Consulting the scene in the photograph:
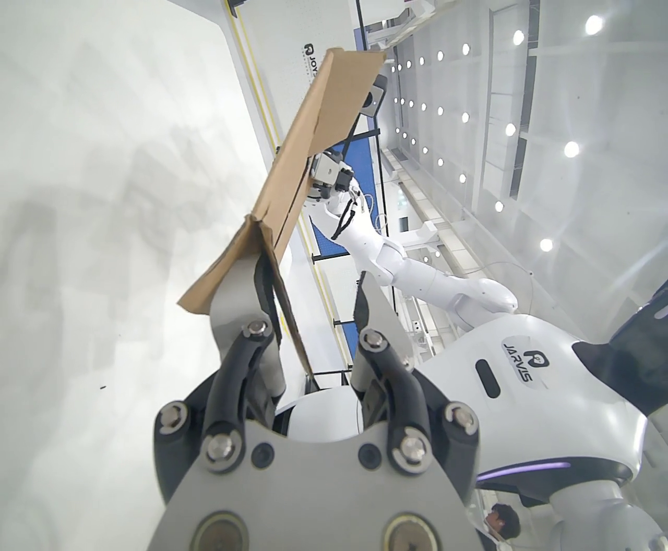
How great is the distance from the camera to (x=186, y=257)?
0.315m

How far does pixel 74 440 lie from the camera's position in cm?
15.9

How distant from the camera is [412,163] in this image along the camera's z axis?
21.426ft

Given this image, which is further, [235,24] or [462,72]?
[462,72]

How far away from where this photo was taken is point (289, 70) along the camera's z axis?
2411mm

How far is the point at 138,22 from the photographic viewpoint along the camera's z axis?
0.872ft

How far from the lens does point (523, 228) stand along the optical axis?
4.035m

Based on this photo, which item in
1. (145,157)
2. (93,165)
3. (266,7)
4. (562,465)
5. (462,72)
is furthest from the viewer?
(462,72)

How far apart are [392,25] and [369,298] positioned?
6706 mm

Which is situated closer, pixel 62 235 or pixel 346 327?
pixel 62 235

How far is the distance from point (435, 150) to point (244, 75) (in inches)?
198.26

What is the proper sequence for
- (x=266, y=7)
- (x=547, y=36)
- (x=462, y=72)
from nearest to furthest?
(x=266, y=7)
(x=547, y=36)
(x=462, y=72)

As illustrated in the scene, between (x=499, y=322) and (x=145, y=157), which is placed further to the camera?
(x=499, y=322)

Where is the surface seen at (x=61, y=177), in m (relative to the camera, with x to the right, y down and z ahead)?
(-0.200, -0.080, 0.178)

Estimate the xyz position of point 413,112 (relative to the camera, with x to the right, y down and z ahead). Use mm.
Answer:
(2372, -4212, 6137)

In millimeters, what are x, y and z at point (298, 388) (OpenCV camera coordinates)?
(-196, 1019, 2328)

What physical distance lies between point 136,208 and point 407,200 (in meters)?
6.648

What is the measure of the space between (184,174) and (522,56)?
5.121 m

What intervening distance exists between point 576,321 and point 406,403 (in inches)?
198.74

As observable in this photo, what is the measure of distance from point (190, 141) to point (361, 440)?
429mm

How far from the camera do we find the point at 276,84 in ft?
8.204

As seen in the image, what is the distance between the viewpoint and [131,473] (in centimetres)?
19.5

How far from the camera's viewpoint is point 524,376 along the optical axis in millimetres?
365
